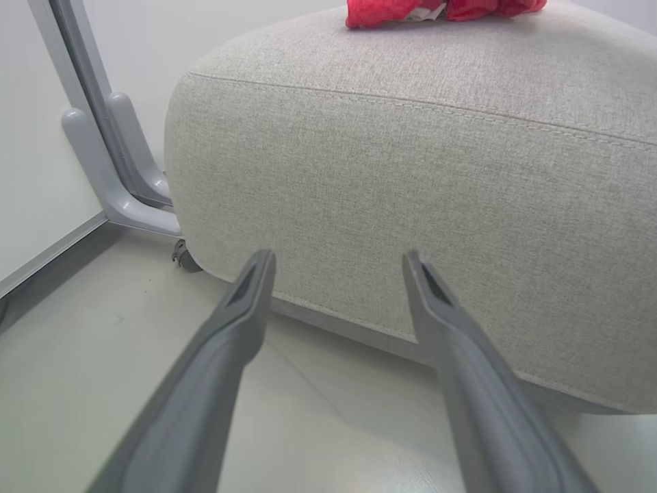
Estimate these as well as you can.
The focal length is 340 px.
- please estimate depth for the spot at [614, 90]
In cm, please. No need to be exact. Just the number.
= 20
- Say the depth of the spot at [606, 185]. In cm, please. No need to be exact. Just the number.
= 19
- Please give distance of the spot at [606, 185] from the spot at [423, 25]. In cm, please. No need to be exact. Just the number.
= 21
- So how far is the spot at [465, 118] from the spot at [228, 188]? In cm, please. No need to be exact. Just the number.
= 21
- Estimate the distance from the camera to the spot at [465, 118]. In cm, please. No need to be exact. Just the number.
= 21
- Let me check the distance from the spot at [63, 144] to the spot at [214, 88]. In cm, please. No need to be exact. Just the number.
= 34
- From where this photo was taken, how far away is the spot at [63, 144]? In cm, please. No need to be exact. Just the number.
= 48
